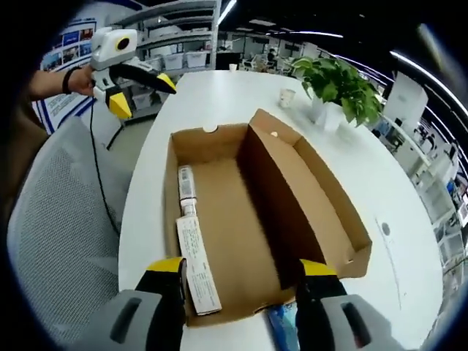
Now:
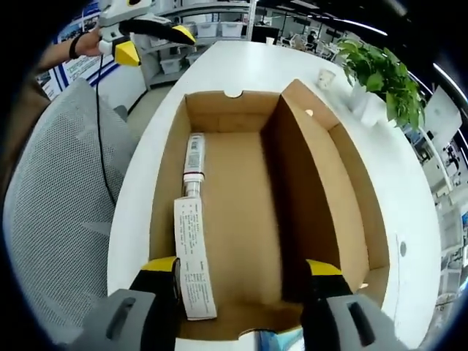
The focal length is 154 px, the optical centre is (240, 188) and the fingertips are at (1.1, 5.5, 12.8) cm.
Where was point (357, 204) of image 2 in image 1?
[330, 202]
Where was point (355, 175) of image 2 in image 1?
[323, 179]
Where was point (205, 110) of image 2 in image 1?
[188, 144]
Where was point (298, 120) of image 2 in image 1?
[265, 143]
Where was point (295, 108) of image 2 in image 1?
[261, 133]
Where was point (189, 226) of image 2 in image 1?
[191, 238]
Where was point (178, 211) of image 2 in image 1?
[181, 227]
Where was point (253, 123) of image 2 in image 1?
[229, 150]
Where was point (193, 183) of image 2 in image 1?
[189, 206]
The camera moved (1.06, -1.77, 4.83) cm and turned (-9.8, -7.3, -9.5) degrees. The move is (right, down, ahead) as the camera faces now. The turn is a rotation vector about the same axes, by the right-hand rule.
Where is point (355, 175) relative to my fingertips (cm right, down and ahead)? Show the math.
Same point in image 1: (323, 179)
Lens distortion: too large to triangulate
Estimated depth ~ 21.7 cm
Right of the camera ~ 20.3 cm
Down from the camera ~ -2.2 cm
From the fingertips = (right, down, depth) - fingertips = (20.3, -2.2, 21.7) - (1.1, 5.5, 12.8) = (19.2, -7.7, 8.9) cm
Between the fingers? no
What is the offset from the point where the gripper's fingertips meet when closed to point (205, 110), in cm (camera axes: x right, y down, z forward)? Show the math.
Same point in image 1: (188, 144)
Lens distortion: noticeable, but triangulation still works here
Corrected for the turn = (188, 144) rotated by (9.8, 7.3, 9.5) degrees = (217, 109)
Shift in x = 217 - 205 = 12 px
Pixels from centre = 217 - 240 = -23 px
Depth = (focal length * move right - pixels from centre * move ahead) / shift = (154 * 1.06 - (-23) * 4.83) / 12 = (163.24 - (-111.09)) / 12 = 274.33 / 12 = 22.9 cm
Right of the camera ~ -5.8 cm
Down from the camera ~ -13.1 cm
From the fingertips = (right, down, depth) - fingertips = (-5.8, -13.1, 22.9) - (1.1, 5.5, 12.8) = (-6.9, -18.6, 10.1) cm
Between the fingers? no
